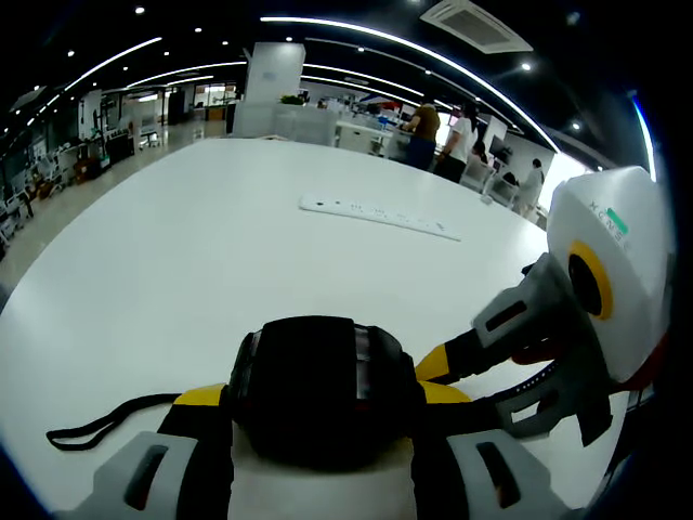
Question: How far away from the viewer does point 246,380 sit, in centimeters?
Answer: 7.4 cm.

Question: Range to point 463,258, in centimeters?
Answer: 33.2 cm.

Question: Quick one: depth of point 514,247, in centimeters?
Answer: 46.9 cm.

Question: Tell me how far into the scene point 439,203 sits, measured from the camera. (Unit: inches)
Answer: 20.9 in.

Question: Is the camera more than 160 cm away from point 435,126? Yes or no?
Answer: Yes.

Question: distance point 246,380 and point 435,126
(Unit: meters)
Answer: 3.067 m.

